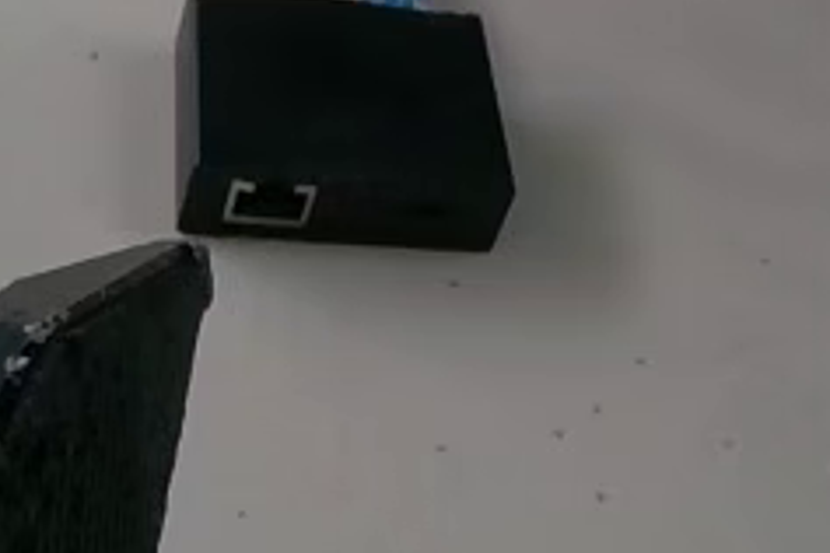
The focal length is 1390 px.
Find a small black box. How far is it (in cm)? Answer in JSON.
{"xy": [341, 120], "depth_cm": 23.7}
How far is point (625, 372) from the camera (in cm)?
24.0
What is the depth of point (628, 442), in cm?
23.0
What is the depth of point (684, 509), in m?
0.23
